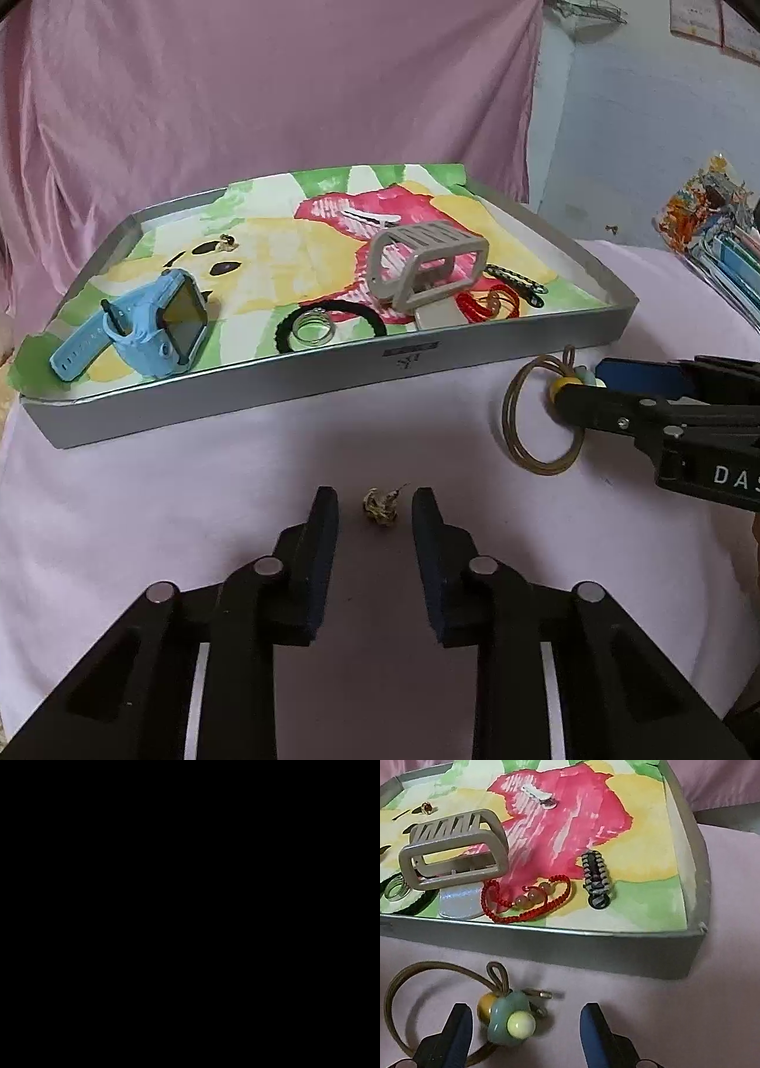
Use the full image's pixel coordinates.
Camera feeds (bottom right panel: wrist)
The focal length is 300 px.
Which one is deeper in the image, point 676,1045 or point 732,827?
Point 732,827 is more distant.

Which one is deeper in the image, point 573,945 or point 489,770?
Point 489,770 is more distant.

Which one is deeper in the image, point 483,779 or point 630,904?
Point 483,779 is more distant.

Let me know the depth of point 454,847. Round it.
I'd estimate 14 cm.

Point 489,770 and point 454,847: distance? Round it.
Roughly 21 cm.

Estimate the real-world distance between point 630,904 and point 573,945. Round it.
Estimated: 6 cm.

